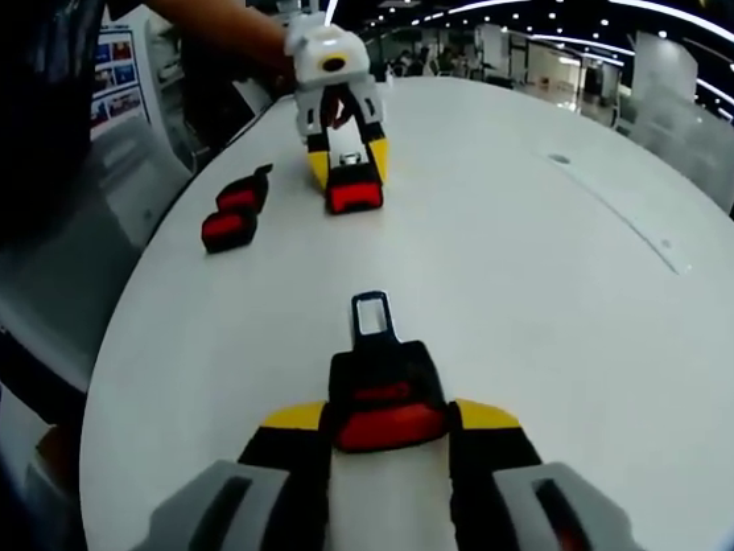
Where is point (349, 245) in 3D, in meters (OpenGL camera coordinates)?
(-0.014, 0.024, -0.223)

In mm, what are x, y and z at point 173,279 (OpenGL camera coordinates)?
(-187, -3, -223)

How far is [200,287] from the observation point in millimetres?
209

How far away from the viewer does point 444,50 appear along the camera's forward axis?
4.176 metres

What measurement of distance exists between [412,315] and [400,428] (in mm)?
80

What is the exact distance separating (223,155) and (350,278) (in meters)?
0.512

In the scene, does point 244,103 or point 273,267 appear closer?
point 273,267

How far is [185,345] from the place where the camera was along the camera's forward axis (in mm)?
167

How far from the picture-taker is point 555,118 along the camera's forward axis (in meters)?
0.572

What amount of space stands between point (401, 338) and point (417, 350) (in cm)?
3.4

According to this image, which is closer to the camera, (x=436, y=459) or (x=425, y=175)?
(x=436, y=459)

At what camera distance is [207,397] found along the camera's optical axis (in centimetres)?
13.8

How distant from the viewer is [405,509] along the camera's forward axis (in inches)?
3.57

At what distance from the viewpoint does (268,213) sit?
279 millimetres

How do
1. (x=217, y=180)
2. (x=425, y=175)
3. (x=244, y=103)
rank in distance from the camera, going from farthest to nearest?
1. (x=244, y=103)
2. (x=217, y=180)
3. (x=425, y=175)

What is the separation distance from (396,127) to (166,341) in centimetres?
49.0

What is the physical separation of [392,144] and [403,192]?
0.532 ft

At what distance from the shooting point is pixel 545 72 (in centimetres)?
349.2

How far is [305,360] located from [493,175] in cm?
28.9

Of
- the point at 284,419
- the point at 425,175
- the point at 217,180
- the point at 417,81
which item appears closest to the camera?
the point at 284,419

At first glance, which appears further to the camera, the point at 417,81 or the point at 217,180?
the point at 417,81

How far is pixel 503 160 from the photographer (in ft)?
1.074

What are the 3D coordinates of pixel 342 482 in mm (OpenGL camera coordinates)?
(-13, -96, -103)
